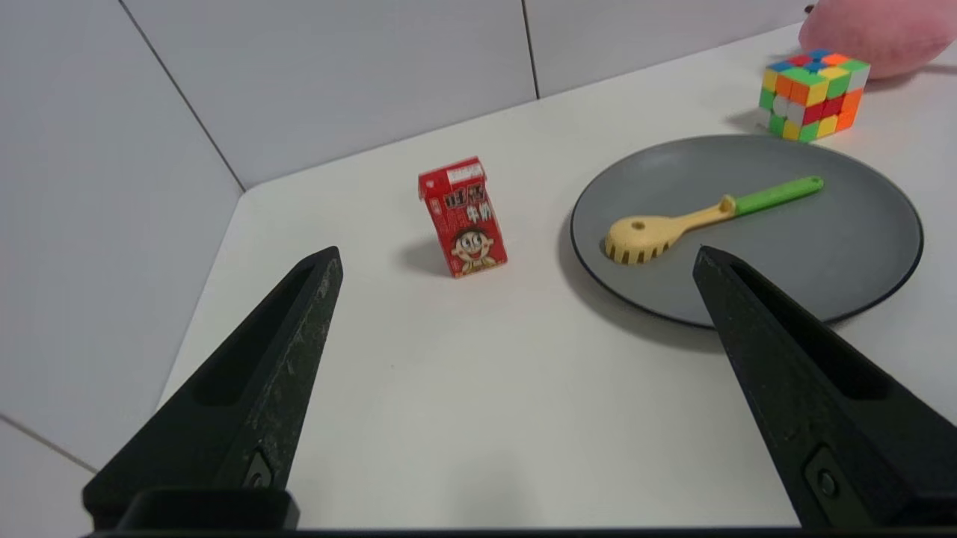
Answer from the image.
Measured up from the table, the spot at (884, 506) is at 18.9 cm.
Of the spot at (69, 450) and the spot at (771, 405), the spot at (771, 405) is higher.
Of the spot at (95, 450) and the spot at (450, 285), the spot at (450, 285) is lower.
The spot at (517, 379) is 0.0 cm above the table.
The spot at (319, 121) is 5.1 cm above the table.
